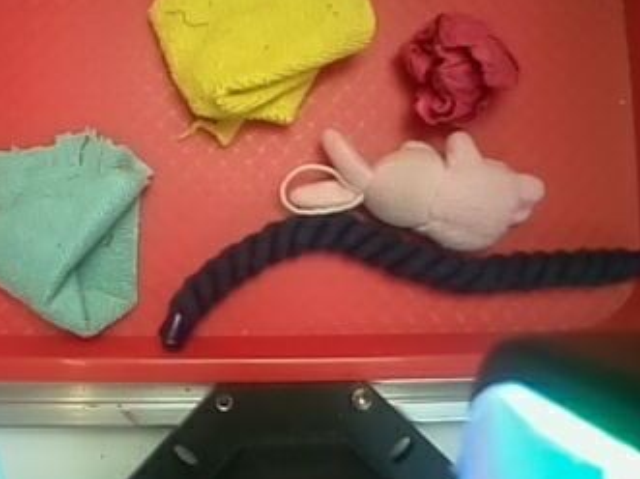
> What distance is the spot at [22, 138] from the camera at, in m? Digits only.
0.285
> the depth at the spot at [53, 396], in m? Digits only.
0.287
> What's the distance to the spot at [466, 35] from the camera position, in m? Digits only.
0.277
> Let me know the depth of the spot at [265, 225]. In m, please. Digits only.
0.298
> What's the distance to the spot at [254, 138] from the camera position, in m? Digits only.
0.299
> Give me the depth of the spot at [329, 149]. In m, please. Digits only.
0.289
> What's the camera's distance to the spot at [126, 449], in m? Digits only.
0.292
